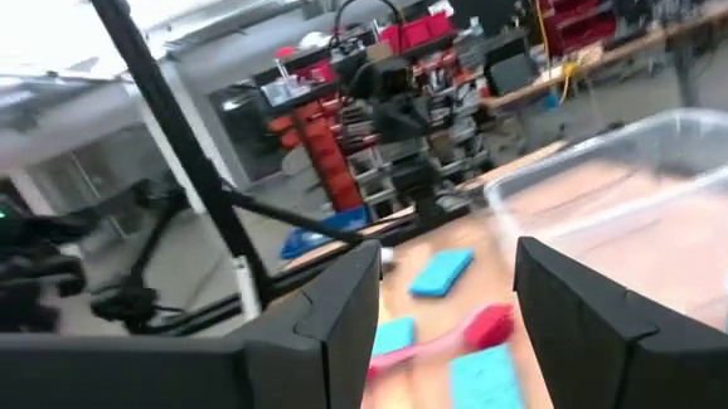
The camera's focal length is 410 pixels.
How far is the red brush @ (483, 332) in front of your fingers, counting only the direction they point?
roughly 26.2 centimetres
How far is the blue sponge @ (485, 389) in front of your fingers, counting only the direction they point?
roughly 19.6 centimetres
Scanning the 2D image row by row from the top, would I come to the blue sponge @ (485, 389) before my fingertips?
no
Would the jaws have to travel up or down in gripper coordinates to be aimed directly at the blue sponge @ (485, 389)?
down
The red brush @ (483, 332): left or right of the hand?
right
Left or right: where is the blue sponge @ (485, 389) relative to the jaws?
right
